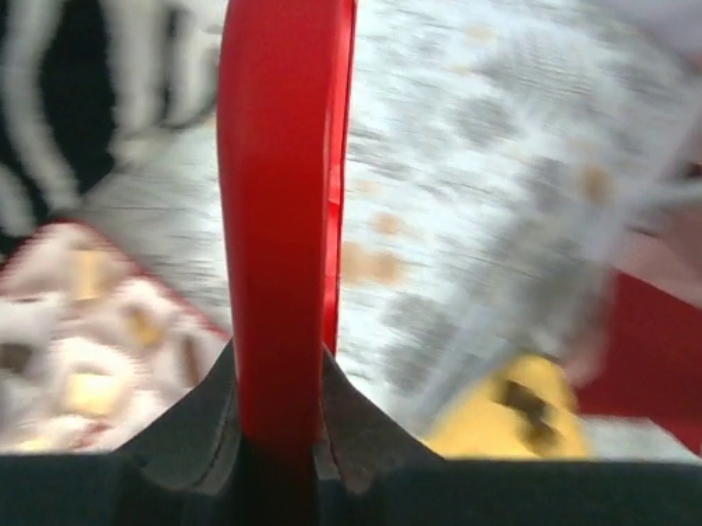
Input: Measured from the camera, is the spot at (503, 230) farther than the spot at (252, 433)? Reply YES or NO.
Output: YES.
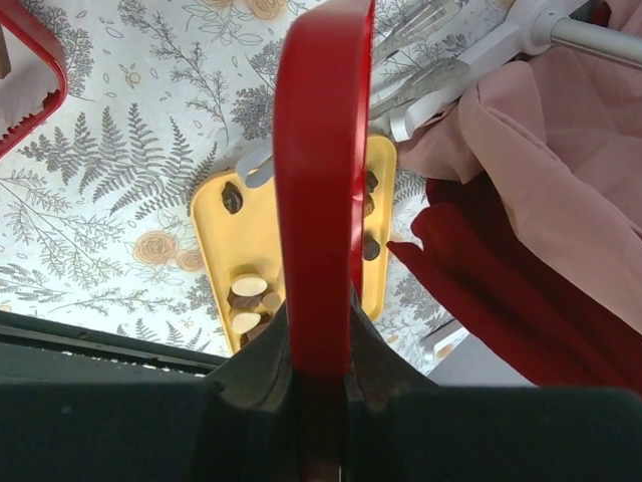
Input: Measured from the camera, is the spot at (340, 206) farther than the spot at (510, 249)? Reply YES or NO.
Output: NO.
